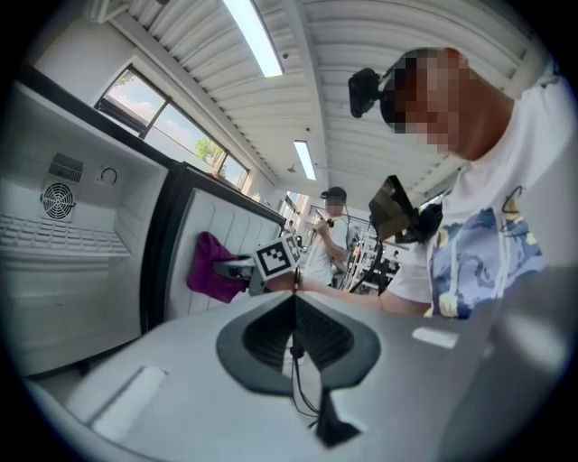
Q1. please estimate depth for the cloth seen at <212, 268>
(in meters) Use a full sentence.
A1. The cloth seen at <212, 268> sits 0.27 m from the camera.

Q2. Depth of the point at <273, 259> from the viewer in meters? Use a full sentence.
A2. By my estimate, the point at <273, 259> is 0.24 m from the camera.

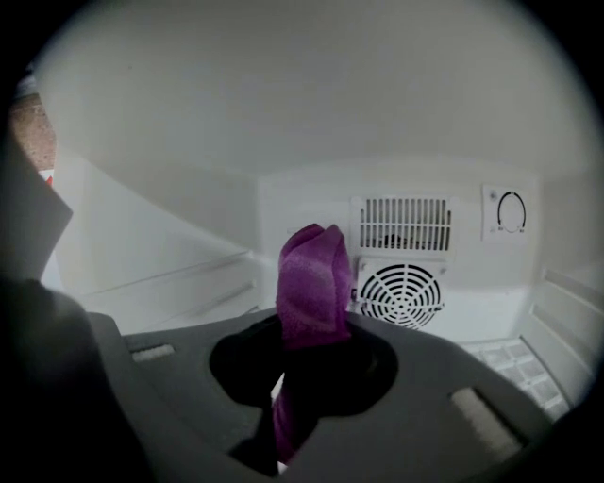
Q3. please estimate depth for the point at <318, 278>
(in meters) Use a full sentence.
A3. The point at <318, 278> sits 0.09 m from the camera.

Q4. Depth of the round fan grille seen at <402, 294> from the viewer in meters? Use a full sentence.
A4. By my estimate, the round fan grille seen at <402, 294> is 0.11 m from the camera.

